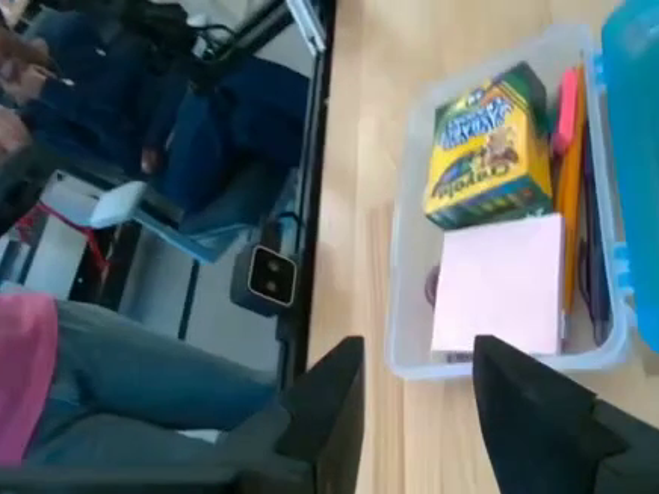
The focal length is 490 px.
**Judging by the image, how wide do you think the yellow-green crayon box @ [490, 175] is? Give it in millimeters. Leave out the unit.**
74

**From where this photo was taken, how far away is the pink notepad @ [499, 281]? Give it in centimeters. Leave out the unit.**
27.5

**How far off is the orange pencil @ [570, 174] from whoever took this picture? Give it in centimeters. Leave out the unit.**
28.1

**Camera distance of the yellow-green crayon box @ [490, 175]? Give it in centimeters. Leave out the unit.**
28.5

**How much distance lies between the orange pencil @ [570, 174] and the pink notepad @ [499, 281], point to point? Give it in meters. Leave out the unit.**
0.075

